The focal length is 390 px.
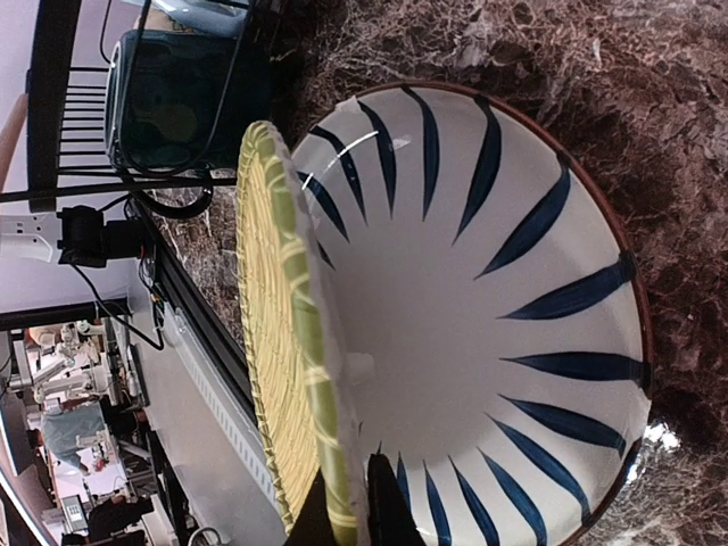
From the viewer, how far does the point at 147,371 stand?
702 millimetres

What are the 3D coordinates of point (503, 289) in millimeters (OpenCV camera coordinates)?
(47, 5, 117)

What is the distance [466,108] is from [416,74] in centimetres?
6.2

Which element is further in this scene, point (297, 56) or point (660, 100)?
point (297, 56)

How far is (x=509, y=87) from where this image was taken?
0.421ft

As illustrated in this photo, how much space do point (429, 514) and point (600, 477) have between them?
8.8cm

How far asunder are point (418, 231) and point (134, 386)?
2.997 ft

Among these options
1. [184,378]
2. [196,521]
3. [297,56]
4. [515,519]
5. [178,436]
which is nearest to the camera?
[515,519]

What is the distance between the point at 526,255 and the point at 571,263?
0.050 feet

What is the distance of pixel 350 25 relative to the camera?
0.19 m

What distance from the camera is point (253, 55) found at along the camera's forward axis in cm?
20.0

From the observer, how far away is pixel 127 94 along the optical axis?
0.15m

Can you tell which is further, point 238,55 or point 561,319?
point 238,55

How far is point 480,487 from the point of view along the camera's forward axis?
0.13m

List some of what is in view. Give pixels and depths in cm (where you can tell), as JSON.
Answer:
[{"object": "woven plate", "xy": [286, 319]}, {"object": "striped plate", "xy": [478, 295], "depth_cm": 12.5}]

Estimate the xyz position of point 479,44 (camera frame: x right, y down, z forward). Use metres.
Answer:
(0.051, -0.093, 0.134)

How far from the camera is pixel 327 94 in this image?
208 mm

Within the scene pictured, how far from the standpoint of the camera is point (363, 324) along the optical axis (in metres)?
0.17
